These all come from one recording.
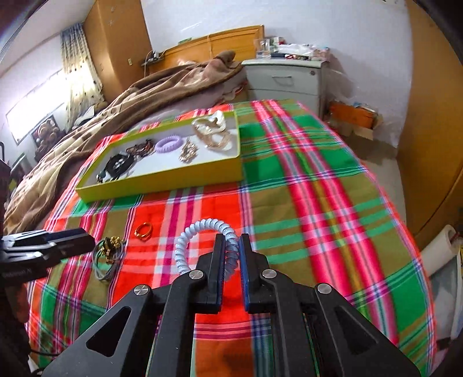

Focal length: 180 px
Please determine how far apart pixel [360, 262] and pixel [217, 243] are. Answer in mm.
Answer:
Estimated: 121 mm.
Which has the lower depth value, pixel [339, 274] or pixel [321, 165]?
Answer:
Pixel [339, 274] is closer to the camera.
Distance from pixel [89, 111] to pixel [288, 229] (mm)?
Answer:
2658 mm
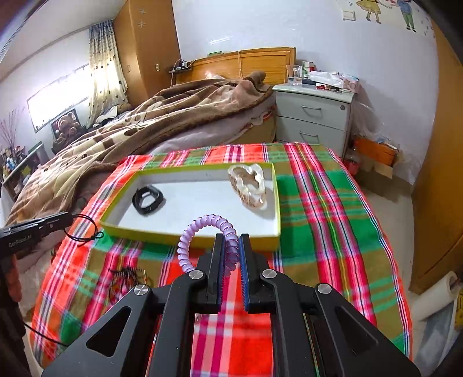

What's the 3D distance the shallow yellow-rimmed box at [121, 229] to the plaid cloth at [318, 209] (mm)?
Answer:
289 mm or so.
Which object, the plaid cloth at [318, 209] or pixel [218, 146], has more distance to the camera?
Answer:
Pixel [218, 146] is the more distant one.
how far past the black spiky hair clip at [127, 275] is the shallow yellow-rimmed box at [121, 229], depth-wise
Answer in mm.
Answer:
Approximately 33 mm.
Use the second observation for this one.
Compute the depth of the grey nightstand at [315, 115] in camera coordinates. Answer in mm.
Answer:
The depth is 716 mm.
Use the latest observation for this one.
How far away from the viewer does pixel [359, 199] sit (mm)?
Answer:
Pixel [359, 199] sits about 240 mm away.
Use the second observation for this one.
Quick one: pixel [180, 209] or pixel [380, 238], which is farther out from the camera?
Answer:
Pixel [180, 209] is the farther one.
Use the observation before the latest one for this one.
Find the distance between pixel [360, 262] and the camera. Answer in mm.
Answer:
Estimated at 113 mm.
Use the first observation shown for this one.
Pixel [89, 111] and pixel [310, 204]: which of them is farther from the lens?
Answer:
Pixel [89, 111] is further.
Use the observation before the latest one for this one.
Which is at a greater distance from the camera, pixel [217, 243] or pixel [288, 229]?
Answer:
Pixel [288, 229] lies farther out.
